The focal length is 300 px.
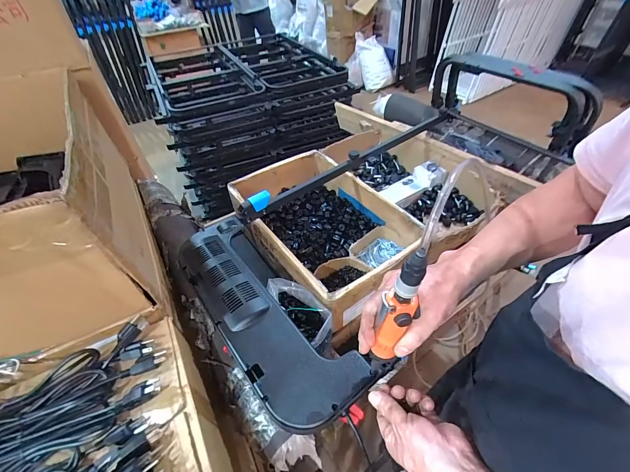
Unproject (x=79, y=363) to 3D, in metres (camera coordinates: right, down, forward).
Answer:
(-0.371, 0.201, 0.481)

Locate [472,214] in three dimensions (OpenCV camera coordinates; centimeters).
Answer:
(51.6, -7.0, 99.9)

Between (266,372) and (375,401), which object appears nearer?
(375,401)

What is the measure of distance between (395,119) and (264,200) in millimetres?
805

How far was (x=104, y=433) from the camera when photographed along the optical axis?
440mm

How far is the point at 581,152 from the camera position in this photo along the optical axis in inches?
14.37

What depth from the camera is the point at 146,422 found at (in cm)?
45.8

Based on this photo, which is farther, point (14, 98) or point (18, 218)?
point (14, 98)

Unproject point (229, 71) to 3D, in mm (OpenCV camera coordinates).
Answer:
(-605, -1163, 2148)

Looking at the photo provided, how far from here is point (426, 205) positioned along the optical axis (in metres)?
1.040

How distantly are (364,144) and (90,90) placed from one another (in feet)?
2.991

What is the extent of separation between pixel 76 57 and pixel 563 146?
136.2 centimetres

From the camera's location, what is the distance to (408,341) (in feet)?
1.226

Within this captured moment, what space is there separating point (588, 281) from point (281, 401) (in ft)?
1.365

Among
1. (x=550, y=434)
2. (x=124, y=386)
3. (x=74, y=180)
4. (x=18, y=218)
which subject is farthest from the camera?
(x=124, y=386)

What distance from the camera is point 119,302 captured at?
50.3cm

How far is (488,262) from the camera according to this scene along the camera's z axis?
39.6 centimetres

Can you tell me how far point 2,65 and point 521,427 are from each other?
1105 millimetres

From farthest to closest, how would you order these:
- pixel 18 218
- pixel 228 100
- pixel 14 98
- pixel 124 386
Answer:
1. pixel 228 100
2. pixel 14 98
3. pixel 124 386
4. pixel 18 218

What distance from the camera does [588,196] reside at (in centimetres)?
39.7

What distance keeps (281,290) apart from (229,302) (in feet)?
0.513

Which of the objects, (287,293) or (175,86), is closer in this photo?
(287,293)

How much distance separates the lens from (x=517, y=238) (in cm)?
40.5
